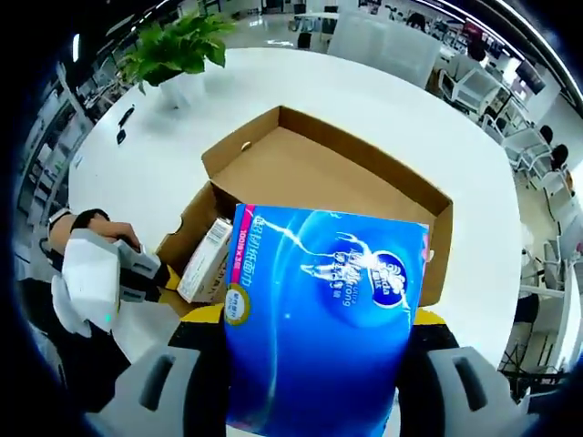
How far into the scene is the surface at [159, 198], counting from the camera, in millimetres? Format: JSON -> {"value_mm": 322}
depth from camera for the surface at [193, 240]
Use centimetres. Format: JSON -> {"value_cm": 24.7}
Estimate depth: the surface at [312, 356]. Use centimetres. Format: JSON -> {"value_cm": 6.3}
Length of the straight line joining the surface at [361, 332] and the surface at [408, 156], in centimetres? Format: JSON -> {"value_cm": 41.5}
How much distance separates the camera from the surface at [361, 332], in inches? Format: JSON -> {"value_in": 2.5}
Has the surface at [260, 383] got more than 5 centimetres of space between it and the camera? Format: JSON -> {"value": true}
